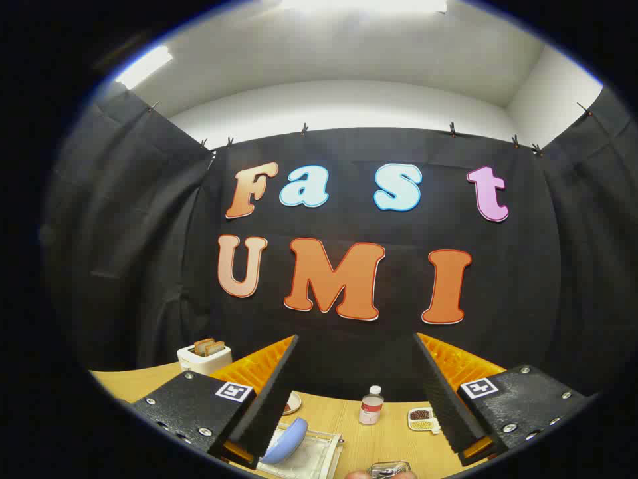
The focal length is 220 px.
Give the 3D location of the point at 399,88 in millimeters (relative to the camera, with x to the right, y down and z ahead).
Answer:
(443, -1103, 979)

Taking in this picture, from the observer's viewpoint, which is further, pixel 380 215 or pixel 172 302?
pixel 172 302

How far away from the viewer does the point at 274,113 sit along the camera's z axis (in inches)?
46.04

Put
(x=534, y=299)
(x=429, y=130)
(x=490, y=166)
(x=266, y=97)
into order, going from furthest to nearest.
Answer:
(x=266, y=97) → (x=429, y=130) → (x=490, y=166) → (x=534, y=299)

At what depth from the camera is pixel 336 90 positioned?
3.598 ft

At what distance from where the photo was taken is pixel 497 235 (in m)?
0.593

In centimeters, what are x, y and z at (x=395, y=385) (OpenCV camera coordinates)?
(24.1, 58.9, 56.3)

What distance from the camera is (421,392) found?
0.523 meters

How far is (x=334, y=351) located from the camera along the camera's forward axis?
667 mm

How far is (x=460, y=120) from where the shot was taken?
82.1cm

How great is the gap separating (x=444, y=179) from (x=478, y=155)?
0.837ft

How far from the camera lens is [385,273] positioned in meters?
0.688

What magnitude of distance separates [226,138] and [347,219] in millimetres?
1124

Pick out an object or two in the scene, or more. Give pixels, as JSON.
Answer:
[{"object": "clear dish rack", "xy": [315, 458]}, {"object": "wooden desk", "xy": [388, 432]}]

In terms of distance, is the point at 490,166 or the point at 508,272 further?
the point at 490,166

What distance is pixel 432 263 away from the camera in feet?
2.118

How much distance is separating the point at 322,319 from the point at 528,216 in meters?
0.932

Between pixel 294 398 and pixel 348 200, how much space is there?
843 millimetres
